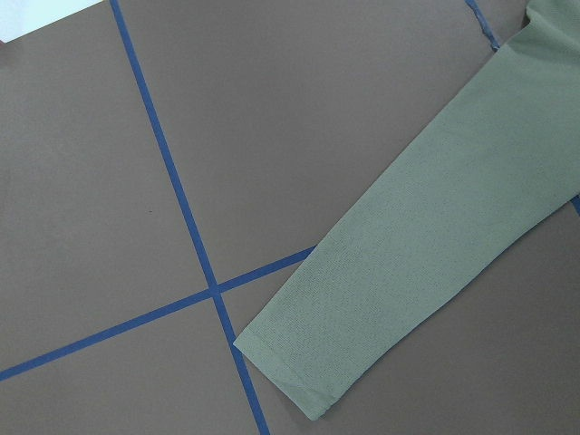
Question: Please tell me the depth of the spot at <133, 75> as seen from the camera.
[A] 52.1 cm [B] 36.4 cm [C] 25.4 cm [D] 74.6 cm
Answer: [A] 52.1 cm

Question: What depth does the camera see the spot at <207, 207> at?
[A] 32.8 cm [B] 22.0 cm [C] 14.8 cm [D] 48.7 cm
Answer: [D] 48.7 cm

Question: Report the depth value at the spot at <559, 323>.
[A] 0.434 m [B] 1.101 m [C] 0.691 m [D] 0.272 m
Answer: [A] 0.434 m

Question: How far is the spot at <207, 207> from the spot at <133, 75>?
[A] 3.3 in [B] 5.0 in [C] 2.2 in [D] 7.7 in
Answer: [D] 7.7 in

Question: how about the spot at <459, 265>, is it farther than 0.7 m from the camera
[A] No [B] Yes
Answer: [A] No

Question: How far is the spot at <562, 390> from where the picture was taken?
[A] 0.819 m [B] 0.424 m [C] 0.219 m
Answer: [B] 0.424 m

